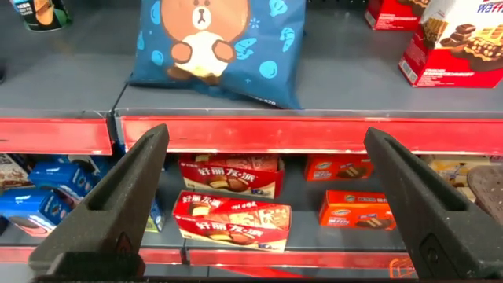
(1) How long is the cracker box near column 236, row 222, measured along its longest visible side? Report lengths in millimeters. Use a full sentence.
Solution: The longest side of the cracker box near column 236, row 222 is approximately 226 millimeters.
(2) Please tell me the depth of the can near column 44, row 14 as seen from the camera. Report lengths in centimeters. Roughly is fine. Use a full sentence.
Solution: The distance between the lens and the can near column 44, row 14 is 37 centimeters.
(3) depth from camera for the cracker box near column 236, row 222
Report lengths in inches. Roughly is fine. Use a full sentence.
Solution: In this image, the depth of the cracker box near column 236, row 222 is roughly 19 inches.
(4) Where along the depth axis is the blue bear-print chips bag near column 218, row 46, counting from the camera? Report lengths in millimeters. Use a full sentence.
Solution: The distance from the camera to the blue bear-print chips bag near column 218, row 46 is 223 millimeters.
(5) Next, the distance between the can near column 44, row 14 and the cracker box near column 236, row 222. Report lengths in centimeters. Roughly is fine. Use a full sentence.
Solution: distance from the can near column 44, row 14 to the cracker box near column 236, row 222 is roughly 45 centimeters
